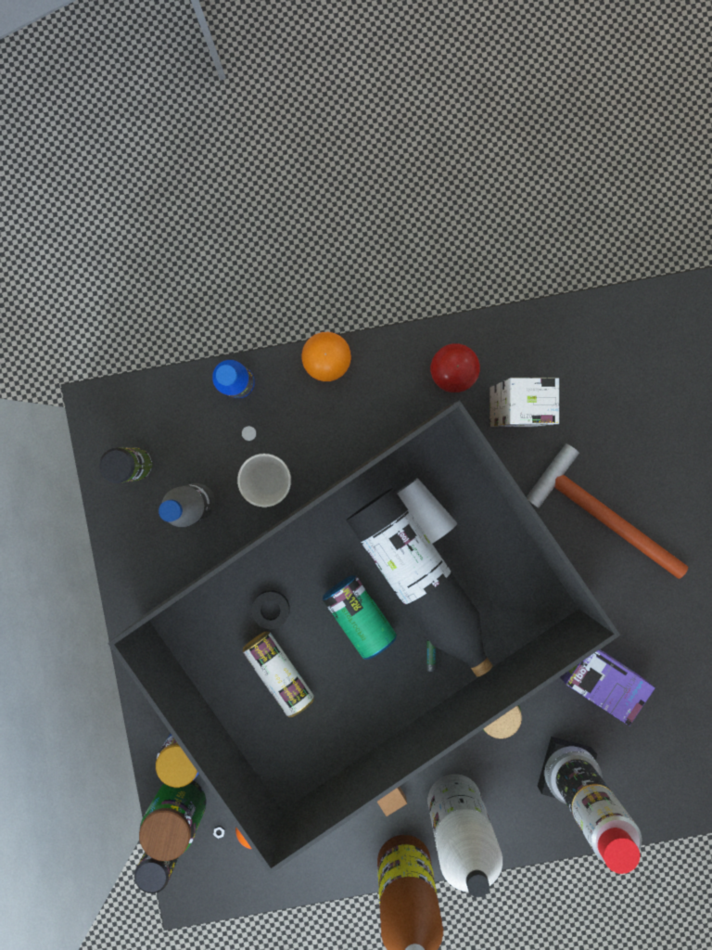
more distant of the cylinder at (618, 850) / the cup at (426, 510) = The cup
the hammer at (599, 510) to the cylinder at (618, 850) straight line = 0.53 meters
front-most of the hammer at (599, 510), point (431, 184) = The hammer at (599, 510)
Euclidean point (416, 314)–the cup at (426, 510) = 0.86 meters
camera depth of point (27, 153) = 2.25 meters
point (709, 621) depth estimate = 1.58 meters
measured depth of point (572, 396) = 1.57 meters
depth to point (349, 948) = 2.30 meters
